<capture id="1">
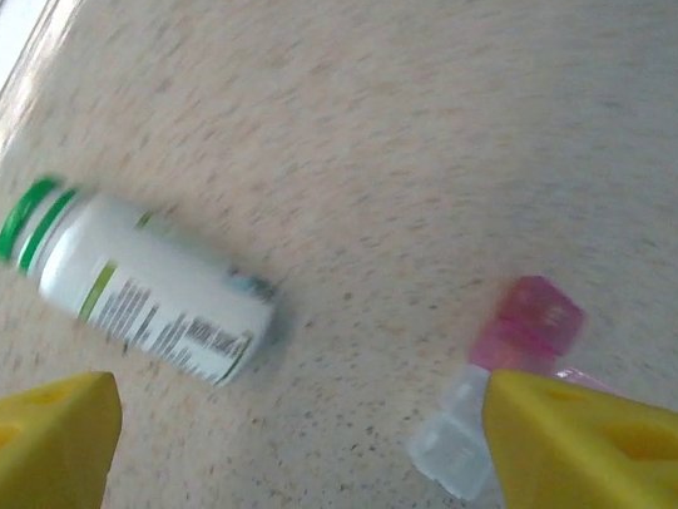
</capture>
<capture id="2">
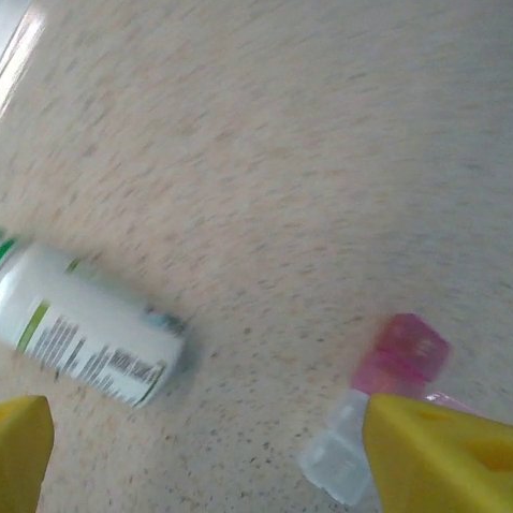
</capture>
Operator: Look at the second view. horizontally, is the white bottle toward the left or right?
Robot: Left.
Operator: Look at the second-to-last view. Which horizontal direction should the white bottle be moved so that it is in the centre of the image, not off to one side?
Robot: Right.
